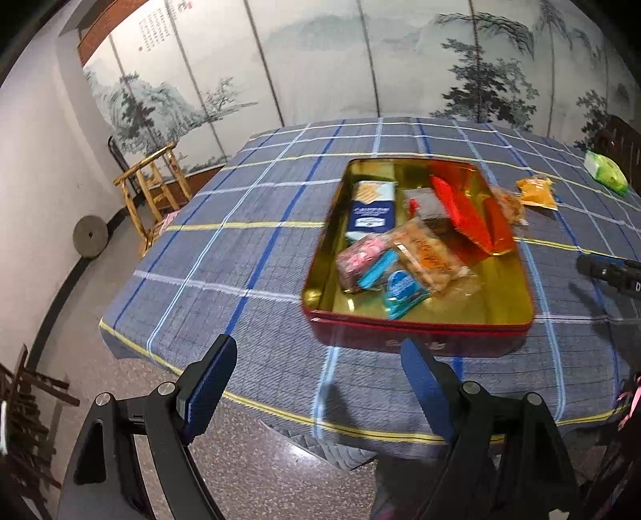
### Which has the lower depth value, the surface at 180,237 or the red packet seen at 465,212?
red packet seen at 465,212

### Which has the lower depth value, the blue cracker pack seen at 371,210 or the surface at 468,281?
surface at 468,281

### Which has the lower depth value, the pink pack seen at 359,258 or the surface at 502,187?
pink pack seen at 359,258

